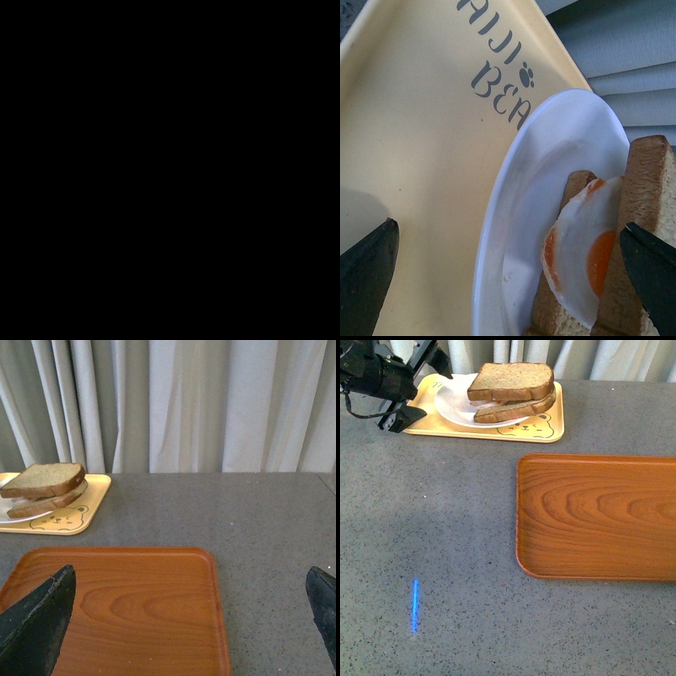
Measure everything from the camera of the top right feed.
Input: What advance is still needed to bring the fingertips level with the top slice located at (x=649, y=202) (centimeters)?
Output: 3.9 centimeters.
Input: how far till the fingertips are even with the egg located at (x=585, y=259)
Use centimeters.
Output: 2.6 centimeters more.
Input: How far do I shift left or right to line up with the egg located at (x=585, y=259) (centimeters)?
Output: 4.7 centimeters right to line up with the egg located at (x=585, y=259).
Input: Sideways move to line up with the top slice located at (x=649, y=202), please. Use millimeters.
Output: Best guess: 79 millimeters right.
